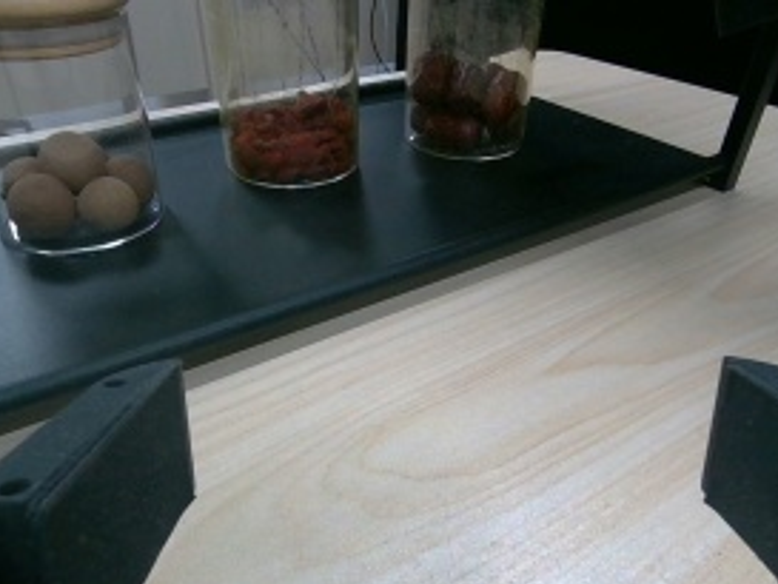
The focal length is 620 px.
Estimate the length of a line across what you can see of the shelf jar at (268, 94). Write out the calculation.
Actual size ≈ 6.4 cm
Endpoints: (215, 94), (357, 94)
Apparent size = 357 - 215 = 142 px
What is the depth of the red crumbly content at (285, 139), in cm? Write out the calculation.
Actual size ≈ 5.6 cm
Endpoints: (232, 139), (354, 139)
Apparent size = 354 - 232 = 122 px
Depth = focal length × actual size / apparent size = 620 × 5.6 / 122 = 28.5 cm
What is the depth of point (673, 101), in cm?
44.9
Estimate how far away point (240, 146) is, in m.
0.283
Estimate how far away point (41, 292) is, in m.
0.214
